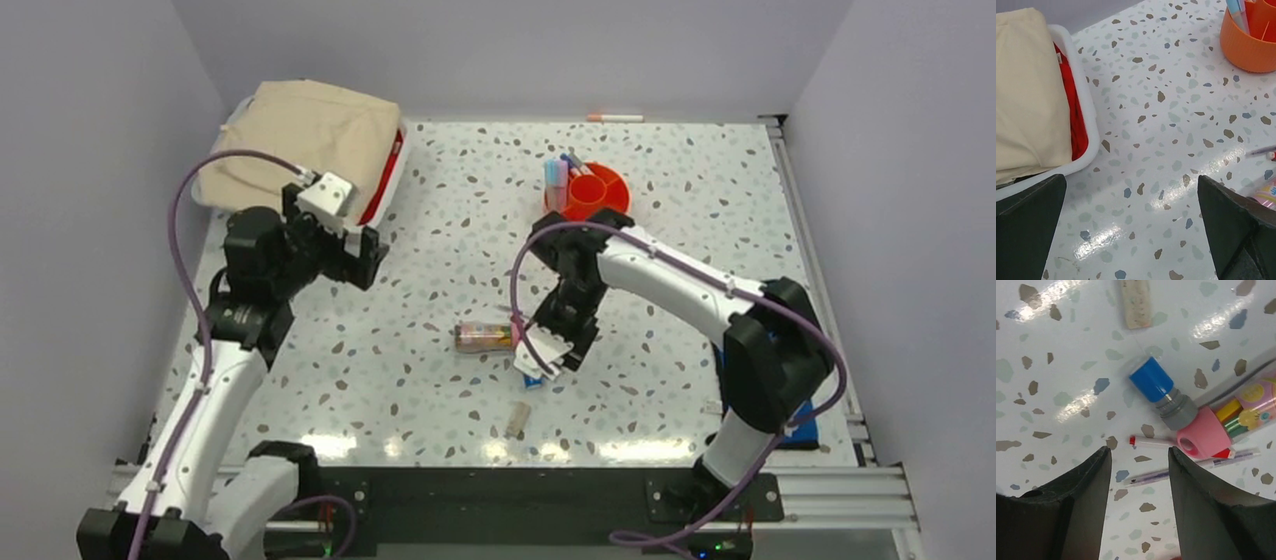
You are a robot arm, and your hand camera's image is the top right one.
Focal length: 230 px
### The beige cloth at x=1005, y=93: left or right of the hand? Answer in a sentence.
To grasp the beige cloth at x=1005, y=93, the jaws have to slide left.

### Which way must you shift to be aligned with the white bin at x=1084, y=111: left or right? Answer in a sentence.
With respect to the fingers, the white bin at x=1084, y=111 is located on the left.

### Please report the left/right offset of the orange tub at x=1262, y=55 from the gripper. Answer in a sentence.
Taken left-right from the claw, the orange tub at x=1262, y=55 is located 20.7 centimeters right.

